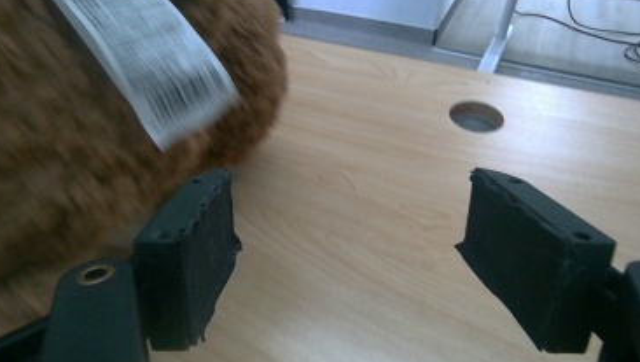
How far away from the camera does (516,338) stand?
0.221m

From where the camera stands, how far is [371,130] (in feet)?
1.163

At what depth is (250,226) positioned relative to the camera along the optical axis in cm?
28.2

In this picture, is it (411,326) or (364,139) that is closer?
(411,326)

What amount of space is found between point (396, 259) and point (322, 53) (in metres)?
0.293

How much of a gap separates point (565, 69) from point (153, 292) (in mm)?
1909

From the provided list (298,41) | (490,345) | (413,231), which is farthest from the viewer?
(298,41)

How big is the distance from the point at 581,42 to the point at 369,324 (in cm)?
201.7

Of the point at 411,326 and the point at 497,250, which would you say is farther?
the point at 411,326

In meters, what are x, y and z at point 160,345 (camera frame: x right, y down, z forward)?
(-0.028, 0.029, 0.067)

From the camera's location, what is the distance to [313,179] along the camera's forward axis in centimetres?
31.3

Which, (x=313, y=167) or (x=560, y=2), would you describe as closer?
(x=313, y=167)

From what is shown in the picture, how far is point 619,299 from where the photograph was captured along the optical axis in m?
0.064

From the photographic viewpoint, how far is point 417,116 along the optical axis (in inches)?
14.47

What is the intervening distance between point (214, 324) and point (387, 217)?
0.455 ft

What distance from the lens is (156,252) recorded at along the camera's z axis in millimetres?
63

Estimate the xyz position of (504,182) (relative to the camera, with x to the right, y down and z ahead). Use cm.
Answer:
(4.3, 0.0, 8.9)

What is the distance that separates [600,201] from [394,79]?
0.727ft

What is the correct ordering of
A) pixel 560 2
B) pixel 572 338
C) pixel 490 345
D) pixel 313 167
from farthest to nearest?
pixel 560 2 → pixel 313 167 → pixel 490 345 → pixel 572 338

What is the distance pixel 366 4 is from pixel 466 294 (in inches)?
70.39

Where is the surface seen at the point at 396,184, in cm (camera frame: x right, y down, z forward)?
(6.1, 0.3, 30.6)

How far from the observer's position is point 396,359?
215 mm

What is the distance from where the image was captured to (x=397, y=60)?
17.42 inches
